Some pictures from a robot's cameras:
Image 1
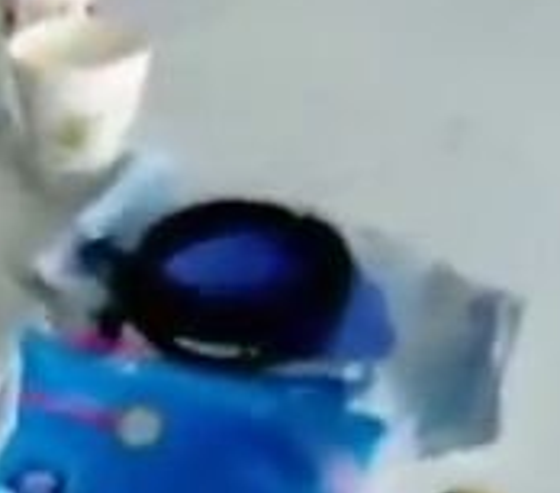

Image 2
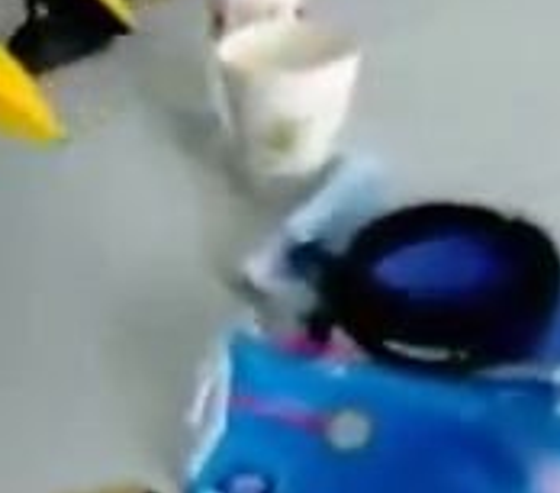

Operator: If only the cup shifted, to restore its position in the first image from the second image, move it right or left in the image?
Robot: left
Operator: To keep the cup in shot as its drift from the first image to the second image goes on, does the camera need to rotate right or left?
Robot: right
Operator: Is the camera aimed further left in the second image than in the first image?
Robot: yes
